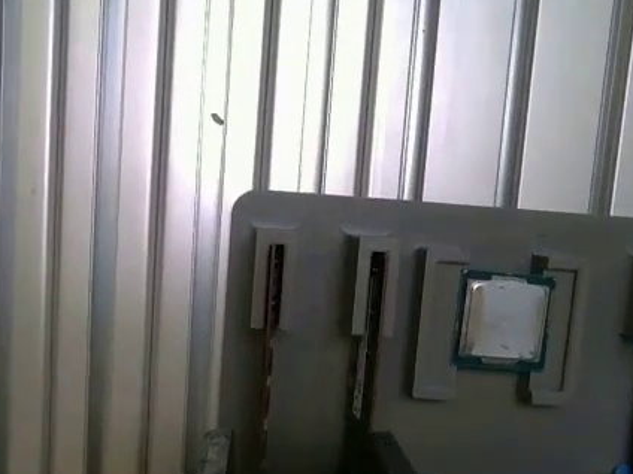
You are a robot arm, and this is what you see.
Q: What's the depth to the processor at (503, 322)?
A: 12.9 centimeters
B: 22.9 centimeters
C: 40.5 centimeters
A: B
Q: What's the depth to the grey parts tray at (314, 234)?
A: 13.7 centimeters
B: 22.7 centimeters
A: B
Q: What's the depth to pixel (242, 14)?
A: 42.1 centimeters
B: 23.1 centimeters
C: 12.7 centimeters
A: B
Q: What's the depth to pixel (245, 39)?
A: 32.9 centimeters
B: 23.2 centimeters
A: B
Q: What's the depth to pixel (217, 87)?
A: 23.1 centimeters
B: 49.3 centimeters
A: A
